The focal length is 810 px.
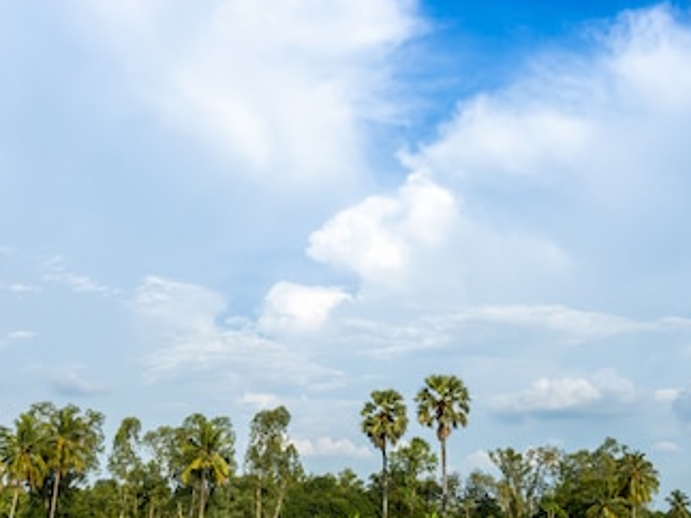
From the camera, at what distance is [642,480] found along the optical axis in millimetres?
76853

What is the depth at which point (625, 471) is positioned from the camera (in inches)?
3101

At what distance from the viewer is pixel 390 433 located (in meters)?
71.2

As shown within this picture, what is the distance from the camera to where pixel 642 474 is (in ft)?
253

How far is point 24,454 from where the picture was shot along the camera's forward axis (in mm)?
69464

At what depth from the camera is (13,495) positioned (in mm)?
72537

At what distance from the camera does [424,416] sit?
223 ft
